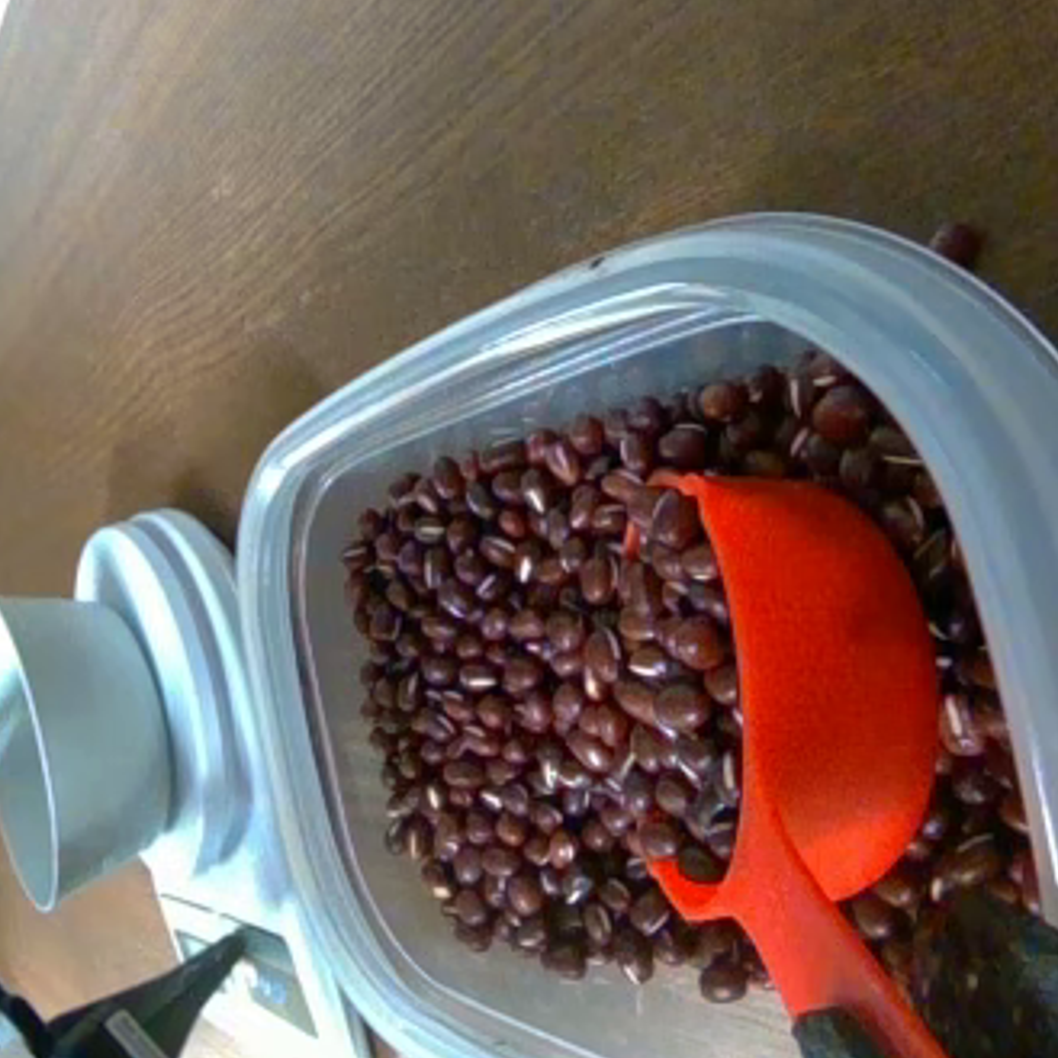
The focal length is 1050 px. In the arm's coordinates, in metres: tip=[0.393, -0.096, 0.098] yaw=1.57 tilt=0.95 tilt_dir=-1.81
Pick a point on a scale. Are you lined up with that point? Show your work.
Scale: at (159, 564)
Where the gripper would land if lowered straight down: (1026, 679)
Error right in the picture: about -0.288 m
Error up in the picture: about -0.037 m, after correcting for the viewing angle (in raw pixels, the point is above the landing spot)
Picture right, in the arm's axes = (cos(yaw), sin(yaw)) = (cos(1.57), sin(1.57)) = (0.001, 1.000)
Picture up, in the arm's axes = (-sin(yaw), cos(yaw)) = (-1.000, 0.001)
Move = error right * picture right + error up * picture up = -0.288 * (0.001, 1.000) + (-0.037) * (-1.000, 0.001) = (0.037, -0.288) m
Target = tip + move = (0.393, -0.096) + (0.037, -0.288) = (0.430, -0.384) m
Distance to move = sqrt(0.037^2 + (-0.288)^2) = 0.290 m
Lined up (within 0.02 m)? 0.290 >= 0.02, so no
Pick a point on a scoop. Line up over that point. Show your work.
Scoop: at (828, 619)
Where the gripper would land if lowered straight down: (1026, 679)
Error right in the picture: about 0.001 m
Error up in the picture: about 0.020 m
Picture right, in the arm's axes = (cos(yaw), sin(yaw)) = (cos(1.57), sin(1.57)) = (0.001, 1.000)
Picture up, in the arm's axes = (-sin(yaw), cos(yaw)) = (-1.000, 0.001)
Move = error right * picture right + error up * picture up = 0.001 * (0.001, 1.000) + 0.020 * (-1.000, 0.001) = (-0.020, 0.001) m
Target = tip + move = (0.393, -0.096) + (-0.020, 0.001) = (0.373, -0.095) m
Distance to move = sqrt((-0.020)^2 + 0.001^2) = 0.02002 m
Lined up before moving (within 0.02 m)? 0.02002 >= 0.02, so no
